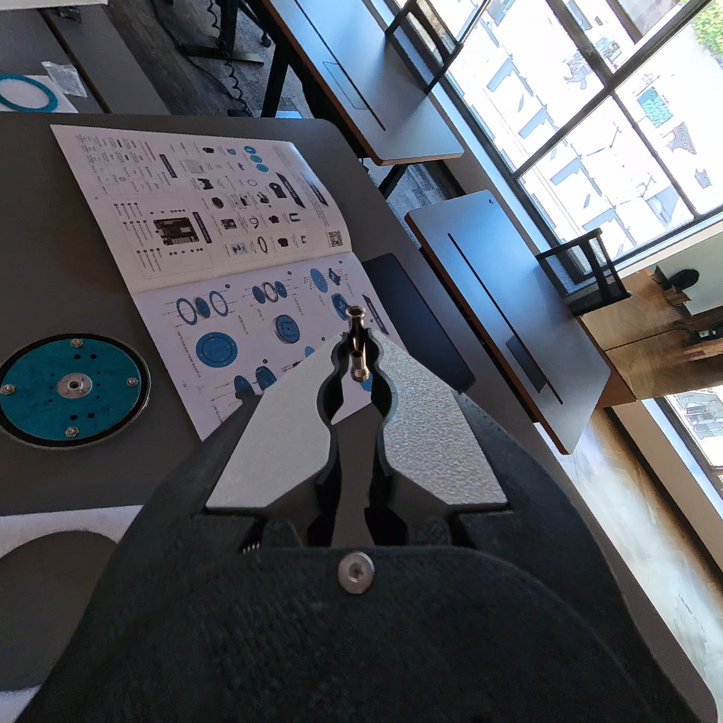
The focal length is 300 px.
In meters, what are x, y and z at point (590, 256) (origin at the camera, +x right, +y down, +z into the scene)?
(1.292, -0.591, 1.716)

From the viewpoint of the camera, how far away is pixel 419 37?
169.4 centimetres

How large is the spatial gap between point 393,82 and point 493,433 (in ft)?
6.90

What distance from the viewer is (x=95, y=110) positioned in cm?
82.8

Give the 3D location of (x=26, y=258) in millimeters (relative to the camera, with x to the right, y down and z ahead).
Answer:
(-297, -91, 268)

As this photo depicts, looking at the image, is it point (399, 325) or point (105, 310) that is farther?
point (399, 325)

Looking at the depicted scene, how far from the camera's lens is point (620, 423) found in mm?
3079

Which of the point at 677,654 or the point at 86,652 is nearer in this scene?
the point at 86,652

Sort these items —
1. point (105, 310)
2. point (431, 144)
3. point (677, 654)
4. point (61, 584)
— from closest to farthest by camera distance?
point (61, 584), point (105, 310), point (677, 654), point (431, 144)

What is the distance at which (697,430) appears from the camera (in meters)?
2.85

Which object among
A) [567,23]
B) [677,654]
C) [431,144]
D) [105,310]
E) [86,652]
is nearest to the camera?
[86,652]

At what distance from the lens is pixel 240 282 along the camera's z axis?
0.36m

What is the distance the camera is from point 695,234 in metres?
2.02

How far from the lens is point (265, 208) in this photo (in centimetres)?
38.9

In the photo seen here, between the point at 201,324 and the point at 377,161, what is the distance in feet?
4.25

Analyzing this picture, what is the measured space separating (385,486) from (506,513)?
0.085 ft

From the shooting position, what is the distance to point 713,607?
275.7 centimetres

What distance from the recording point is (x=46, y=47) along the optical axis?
823mm

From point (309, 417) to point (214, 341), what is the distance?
276 millimetres

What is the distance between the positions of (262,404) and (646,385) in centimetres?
319.9

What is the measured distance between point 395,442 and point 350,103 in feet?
5.55

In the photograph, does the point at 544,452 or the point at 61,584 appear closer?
the point at 61,584

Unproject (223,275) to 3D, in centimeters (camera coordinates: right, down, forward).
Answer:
(-16.0, -9.9, 35.1)
